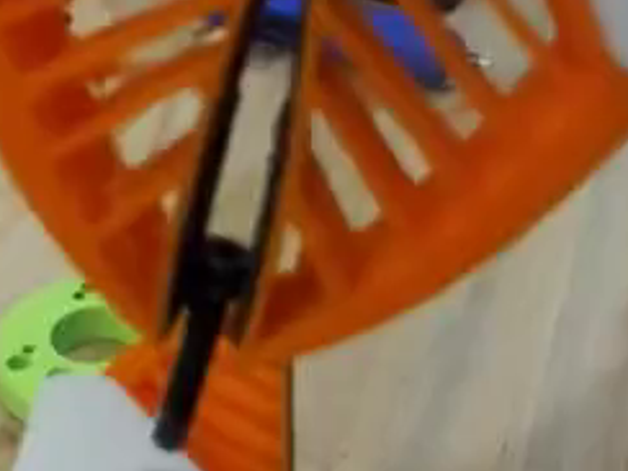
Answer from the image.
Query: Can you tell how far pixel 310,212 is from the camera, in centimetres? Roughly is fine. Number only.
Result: 13
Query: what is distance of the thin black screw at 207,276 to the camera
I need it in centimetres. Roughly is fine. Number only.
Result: 14
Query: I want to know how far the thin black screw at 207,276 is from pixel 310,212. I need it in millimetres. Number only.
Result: 21
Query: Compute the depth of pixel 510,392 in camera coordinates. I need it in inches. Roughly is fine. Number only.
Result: 16
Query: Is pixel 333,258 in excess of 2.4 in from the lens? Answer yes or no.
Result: Yes.
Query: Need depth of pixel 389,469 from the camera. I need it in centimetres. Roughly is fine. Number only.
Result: 37
